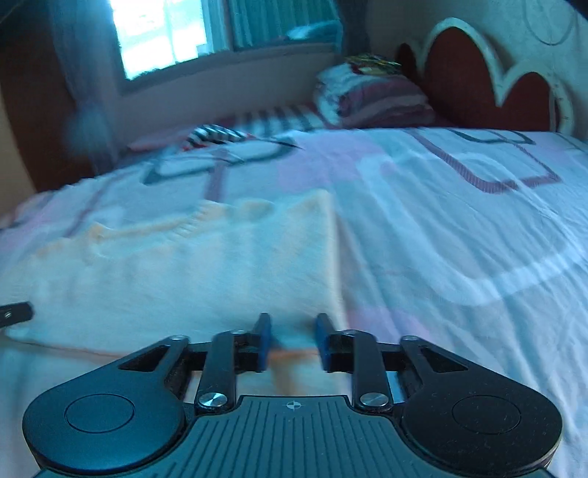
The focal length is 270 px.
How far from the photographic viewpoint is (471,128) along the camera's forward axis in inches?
40.43

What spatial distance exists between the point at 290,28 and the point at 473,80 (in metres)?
1.476

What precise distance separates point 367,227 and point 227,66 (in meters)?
1.850

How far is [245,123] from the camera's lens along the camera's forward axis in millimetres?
1495

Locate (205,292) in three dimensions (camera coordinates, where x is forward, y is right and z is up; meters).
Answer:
(0.196, -0.066, -0.028)

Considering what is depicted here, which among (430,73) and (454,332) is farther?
(430,73)

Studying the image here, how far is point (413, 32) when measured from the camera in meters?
1.224

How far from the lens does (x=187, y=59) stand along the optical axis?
1.478 meters

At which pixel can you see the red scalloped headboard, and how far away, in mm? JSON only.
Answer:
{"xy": [477, 81], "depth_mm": 868}

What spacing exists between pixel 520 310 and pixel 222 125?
68.83 inches

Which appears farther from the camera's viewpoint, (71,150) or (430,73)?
(71,150)

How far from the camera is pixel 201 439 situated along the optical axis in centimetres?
4.3

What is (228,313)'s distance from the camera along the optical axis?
0.180 metres

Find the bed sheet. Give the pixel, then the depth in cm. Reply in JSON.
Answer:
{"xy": [459, 235], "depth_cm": 22.2}

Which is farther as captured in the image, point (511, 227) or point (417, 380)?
point (511, 227)

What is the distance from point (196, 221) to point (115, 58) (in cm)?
208.6

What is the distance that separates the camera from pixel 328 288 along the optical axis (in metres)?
0.181

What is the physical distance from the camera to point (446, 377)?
0.197 ft

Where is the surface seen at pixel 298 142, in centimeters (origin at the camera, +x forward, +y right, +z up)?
(41.0, 0.8, 17.7)
